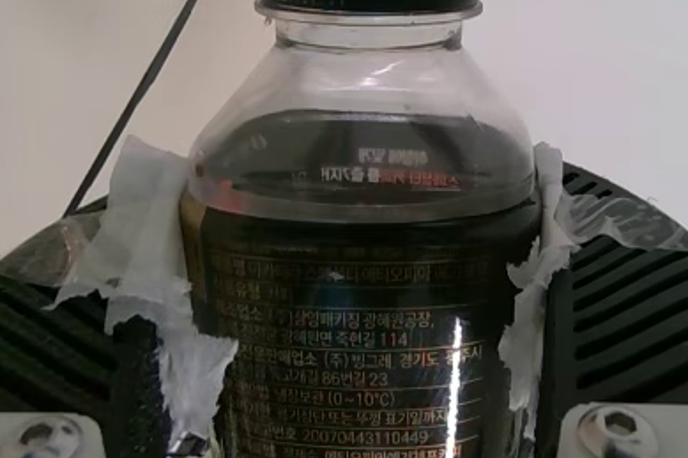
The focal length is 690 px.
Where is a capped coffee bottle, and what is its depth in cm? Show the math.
Location: (349, 320)
Opposite edges: (183, 241), (533, 241)
Span in the image = 533 - 183 = 350 px
Actual span: about 5.1 cm
Depth = focal length * actual span / span in the image = 690 * 5.1 / 350 = 10.1 cm
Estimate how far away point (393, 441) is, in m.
0.099
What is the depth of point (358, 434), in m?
0.098
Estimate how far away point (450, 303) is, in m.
0.095
